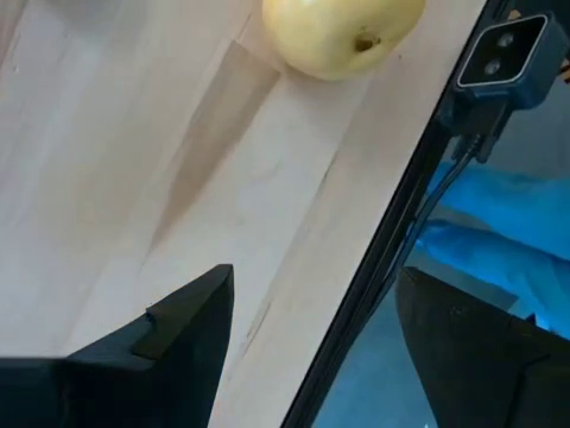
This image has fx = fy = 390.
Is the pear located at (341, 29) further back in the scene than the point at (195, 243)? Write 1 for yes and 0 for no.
0

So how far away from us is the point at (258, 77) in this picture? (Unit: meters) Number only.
0.205

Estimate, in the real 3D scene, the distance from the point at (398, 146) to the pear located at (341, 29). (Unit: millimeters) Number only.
103

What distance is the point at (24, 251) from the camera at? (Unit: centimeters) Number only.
17.8

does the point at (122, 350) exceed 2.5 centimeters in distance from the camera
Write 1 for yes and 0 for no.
1

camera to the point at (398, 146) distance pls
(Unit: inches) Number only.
9.6

